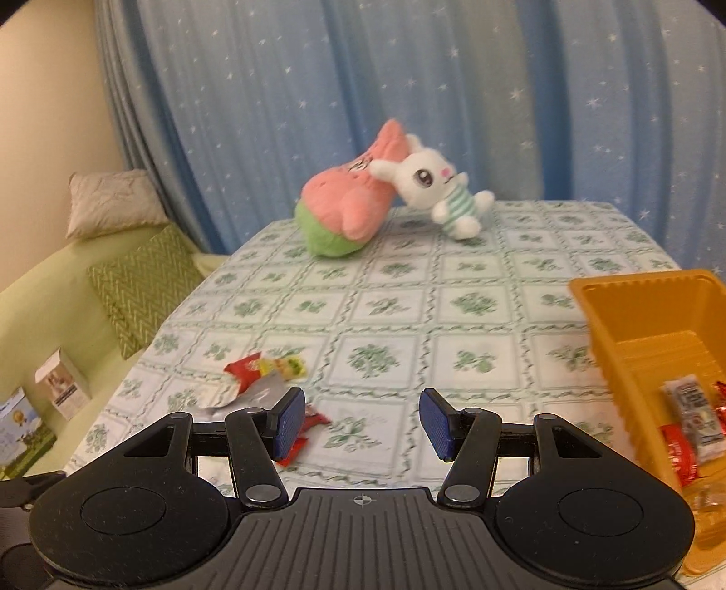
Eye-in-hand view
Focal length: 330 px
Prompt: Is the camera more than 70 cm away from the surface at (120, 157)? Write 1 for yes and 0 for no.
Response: 1

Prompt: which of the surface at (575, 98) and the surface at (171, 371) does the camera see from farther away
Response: surface at (575, 98)

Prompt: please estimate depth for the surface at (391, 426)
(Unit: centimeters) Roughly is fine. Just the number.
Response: 26

